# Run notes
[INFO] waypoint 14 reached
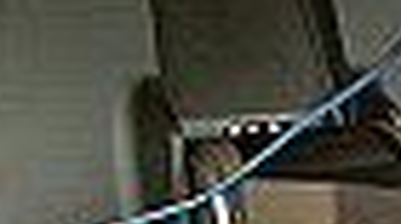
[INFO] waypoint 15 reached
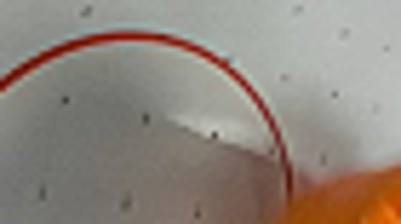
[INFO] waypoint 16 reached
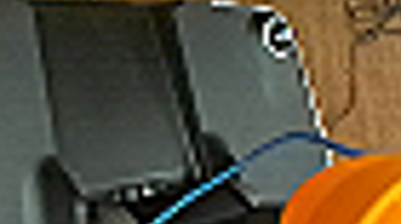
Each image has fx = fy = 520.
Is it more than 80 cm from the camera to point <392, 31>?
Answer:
yes
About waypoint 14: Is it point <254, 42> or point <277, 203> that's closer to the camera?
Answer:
point <277, 203>
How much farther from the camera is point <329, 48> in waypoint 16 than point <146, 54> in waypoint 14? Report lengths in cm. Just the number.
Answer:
86.4
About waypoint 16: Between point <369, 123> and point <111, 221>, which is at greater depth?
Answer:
point <369, 123>
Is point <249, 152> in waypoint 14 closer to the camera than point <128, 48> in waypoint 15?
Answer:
no
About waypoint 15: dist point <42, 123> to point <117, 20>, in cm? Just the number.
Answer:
3.6
